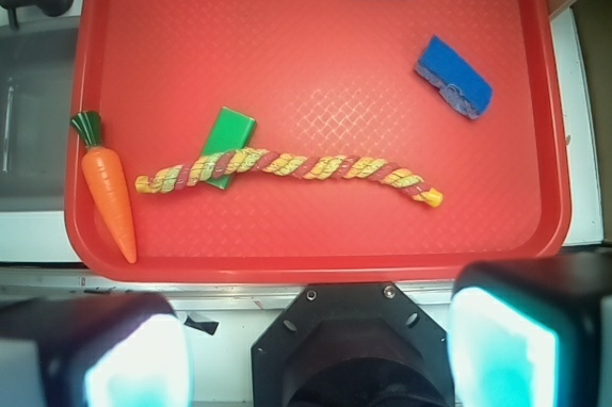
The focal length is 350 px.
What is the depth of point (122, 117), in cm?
28.7
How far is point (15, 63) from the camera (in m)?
0.290
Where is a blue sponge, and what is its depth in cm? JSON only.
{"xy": [454, 76], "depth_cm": 28.1}
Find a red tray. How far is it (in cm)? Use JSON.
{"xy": [267, 39], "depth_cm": 29.7}
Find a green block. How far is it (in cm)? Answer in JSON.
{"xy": [228, 135], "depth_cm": 27.4}
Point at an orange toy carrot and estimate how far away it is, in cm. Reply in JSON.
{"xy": [109, 200], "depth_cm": 26.3}
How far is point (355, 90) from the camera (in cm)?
29.5
